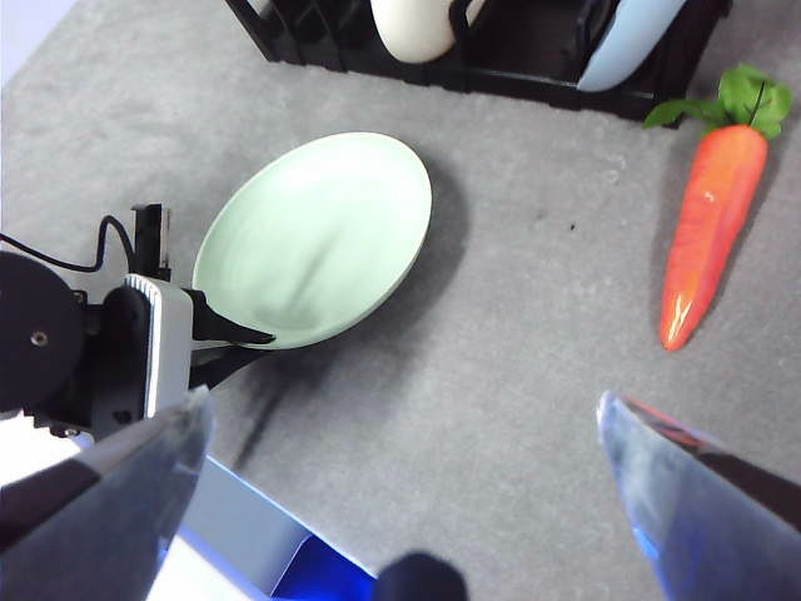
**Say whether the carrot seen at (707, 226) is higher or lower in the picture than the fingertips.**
Higher

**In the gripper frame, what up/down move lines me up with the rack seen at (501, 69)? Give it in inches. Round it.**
Up 3 inches

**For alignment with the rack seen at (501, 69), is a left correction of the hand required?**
No

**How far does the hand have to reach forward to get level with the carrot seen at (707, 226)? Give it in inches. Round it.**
8 inches

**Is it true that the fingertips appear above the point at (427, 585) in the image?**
Yes

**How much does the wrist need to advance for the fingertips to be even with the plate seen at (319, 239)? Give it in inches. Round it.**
13 inches

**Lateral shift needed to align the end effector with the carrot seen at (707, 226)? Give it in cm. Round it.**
Right 17 centimeters

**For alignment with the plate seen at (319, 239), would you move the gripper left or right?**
Left

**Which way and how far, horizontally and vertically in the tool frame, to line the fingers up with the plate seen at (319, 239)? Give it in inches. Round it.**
Left 3 inches, then down 2 inches

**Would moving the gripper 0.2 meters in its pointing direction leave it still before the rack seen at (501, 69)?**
Yes

